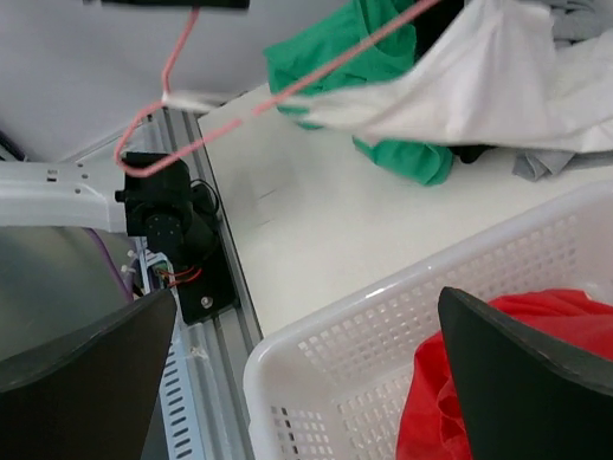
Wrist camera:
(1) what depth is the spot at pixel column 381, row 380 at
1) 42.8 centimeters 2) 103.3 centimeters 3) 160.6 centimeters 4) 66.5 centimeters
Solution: 1) 42.8 centimeters
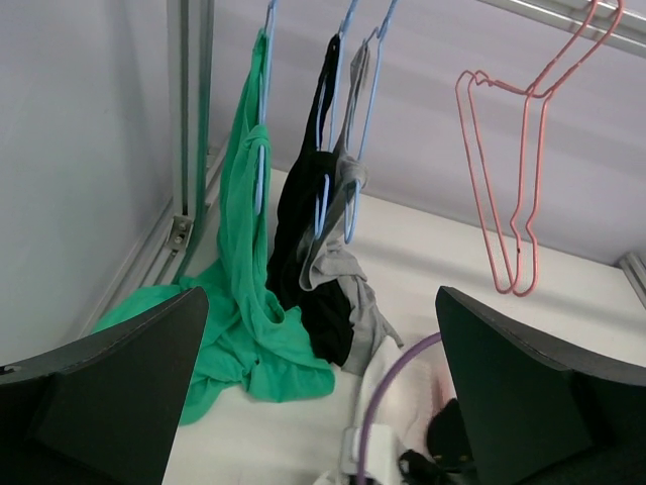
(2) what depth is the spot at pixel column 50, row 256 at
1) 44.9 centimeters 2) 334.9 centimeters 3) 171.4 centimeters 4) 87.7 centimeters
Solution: 1) 44.9 centimeters
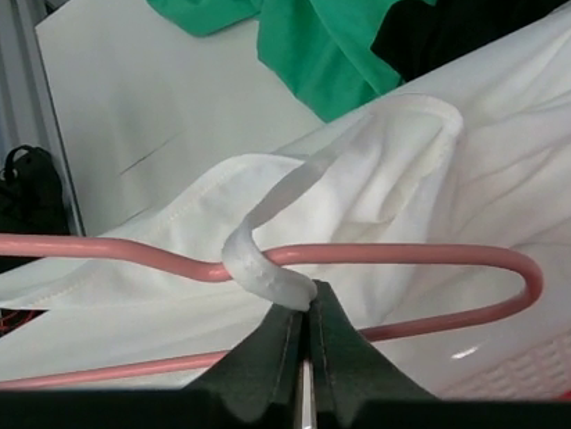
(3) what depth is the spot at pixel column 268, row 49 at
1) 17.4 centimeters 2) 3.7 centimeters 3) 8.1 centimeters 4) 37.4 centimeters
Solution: 4) 37.4 centimeters
